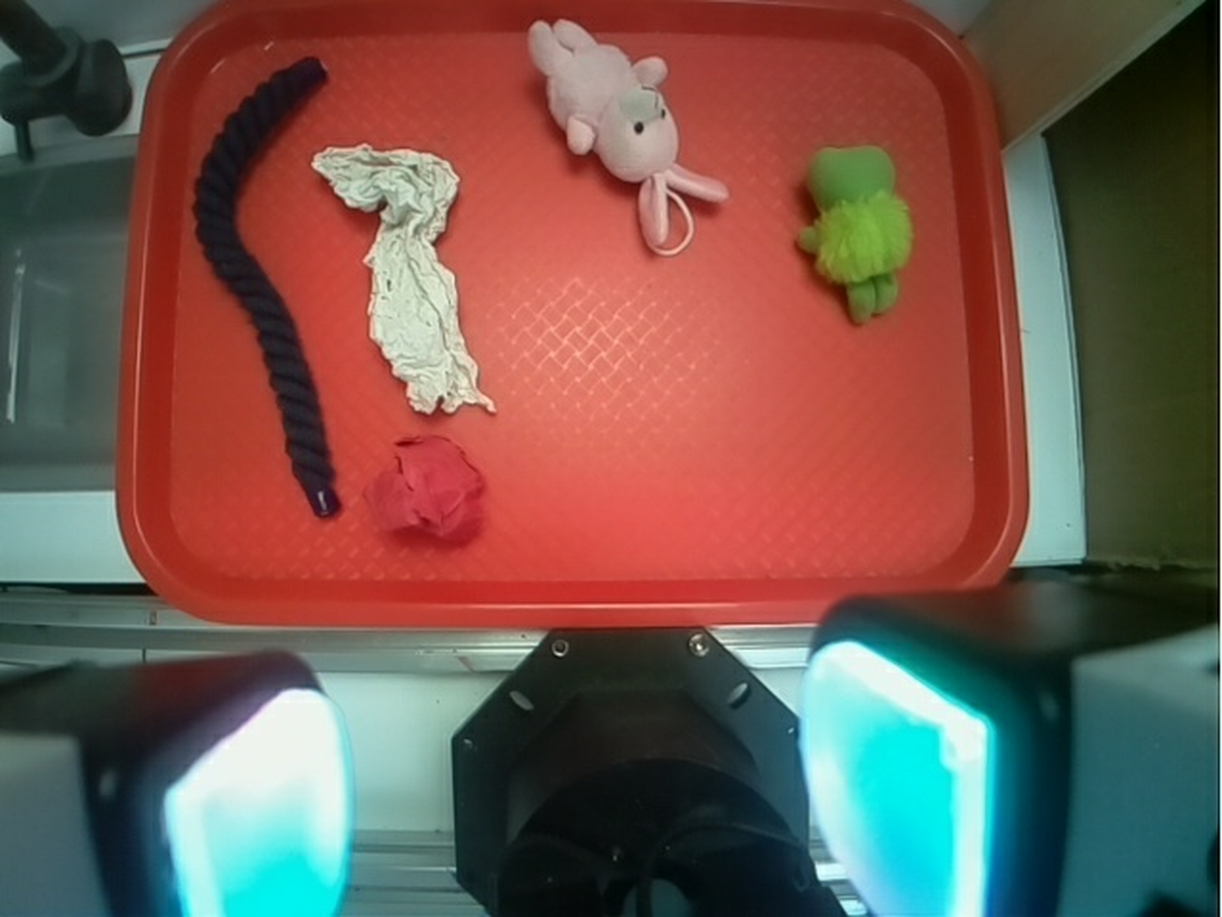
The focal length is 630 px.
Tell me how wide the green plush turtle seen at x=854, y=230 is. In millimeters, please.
47mm.
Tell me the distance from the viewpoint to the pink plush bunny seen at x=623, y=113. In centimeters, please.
25.6cm.
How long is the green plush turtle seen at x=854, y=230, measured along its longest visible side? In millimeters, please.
75mm.
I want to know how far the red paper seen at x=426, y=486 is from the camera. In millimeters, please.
237mm.
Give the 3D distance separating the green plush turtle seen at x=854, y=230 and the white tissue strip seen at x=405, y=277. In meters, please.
0.191m.
